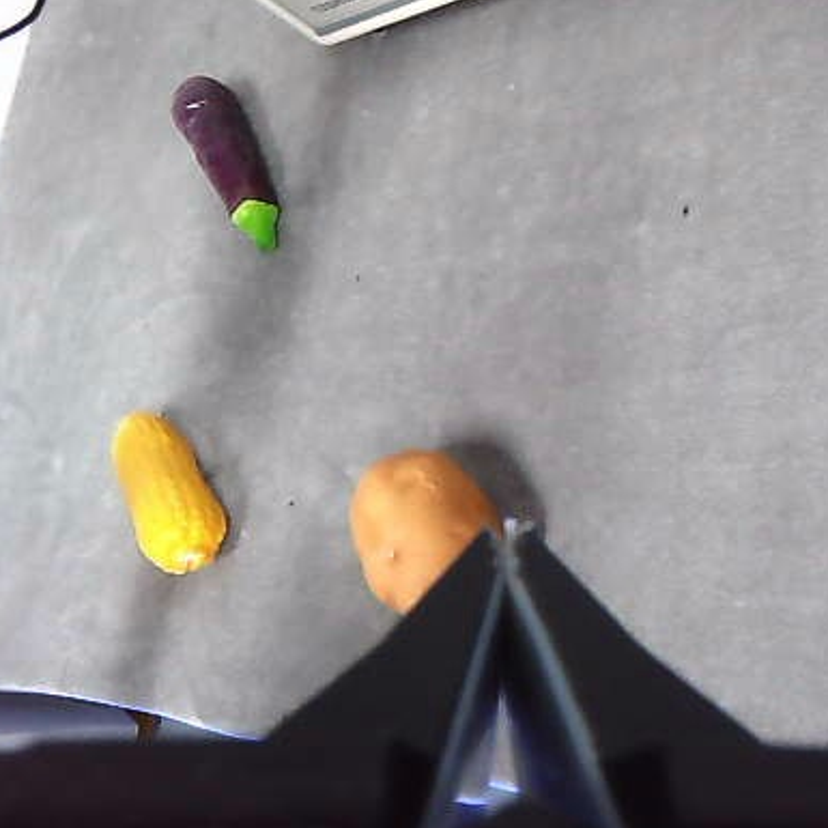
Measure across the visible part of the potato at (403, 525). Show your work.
Actual size ≈ 6.3 cm
Endpoints: (360, 565), (464, 471)
Size in the image = √((464 - 360)² + (565 - 471)²) = 140 px
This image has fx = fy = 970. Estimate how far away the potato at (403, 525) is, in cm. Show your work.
Depth = focal length × actual size / size in the image = 970 × 6.3 / 140 = 43.6 cm
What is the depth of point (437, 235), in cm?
54.4
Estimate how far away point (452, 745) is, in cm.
8.1
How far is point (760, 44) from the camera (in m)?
0.446
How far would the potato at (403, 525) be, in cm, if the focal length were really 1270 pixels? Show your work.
Depth = focal length × actual size / size in the image = 1270 × 6.3 / 140 = 57.1 cm
